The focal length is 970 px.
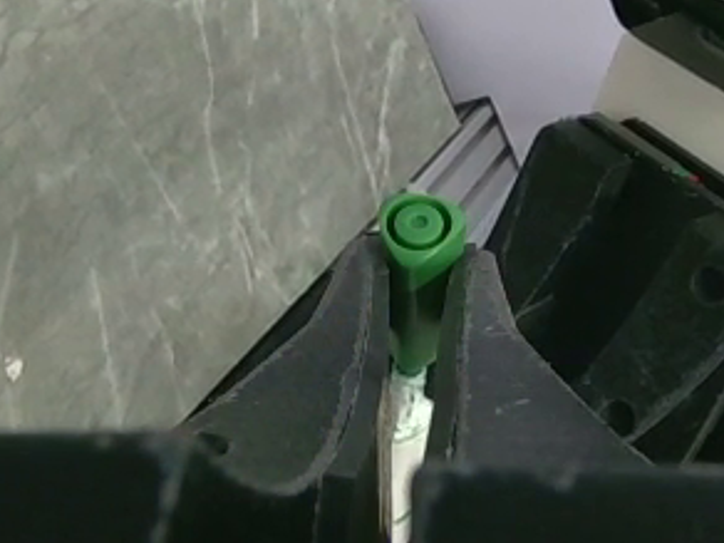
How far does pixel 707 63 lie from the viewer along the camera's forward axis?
0.19m

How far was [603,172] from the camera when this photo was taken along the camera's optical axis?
7.79 inches

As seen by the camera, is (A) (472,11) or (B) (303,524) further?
(A) (472,11)

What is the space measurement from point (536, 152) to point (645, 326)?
0.146ft

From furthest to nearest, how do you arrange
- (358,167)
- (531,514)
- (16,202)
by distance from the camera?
(358,167) > (16,202) > (531,514)

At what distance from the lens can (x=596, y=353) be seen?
8.48 inches

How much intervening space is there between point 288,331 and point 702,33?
15.50 inches

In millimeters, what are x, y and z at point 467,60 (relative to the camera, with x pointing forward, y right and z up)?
(783, 87, 173)

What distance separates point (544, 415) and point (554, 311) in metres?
0.13

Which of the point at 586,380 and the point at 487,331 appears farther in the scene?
the point at 586,380

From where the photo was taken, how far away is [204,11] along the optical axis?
1.747ft

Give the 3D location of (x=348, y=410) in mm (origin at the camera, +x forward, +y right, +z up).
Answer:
(87, -1, -12)

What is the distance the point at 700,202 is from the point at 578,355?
1.83 inches

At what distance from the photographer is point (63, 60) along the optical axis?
1.485 feet

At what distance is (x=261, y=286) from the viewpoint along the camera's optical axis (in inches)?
21.27

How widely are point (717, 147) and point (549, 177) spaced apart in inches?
1.47

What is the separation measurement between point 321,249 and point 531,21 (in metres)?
0.28

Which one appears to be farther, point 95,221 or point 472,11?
point 472,11

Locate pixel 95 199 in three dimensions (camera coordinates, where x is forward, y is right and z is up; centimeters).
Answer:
(45.7, -12.0, 3.4)

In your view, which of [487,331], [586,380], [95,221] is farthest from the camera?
[95,221]

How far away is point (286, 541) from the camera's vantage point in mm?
49

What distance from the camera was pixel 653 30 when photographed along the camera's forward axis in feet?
0.66

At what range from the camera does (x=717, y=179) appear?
0.663 ft
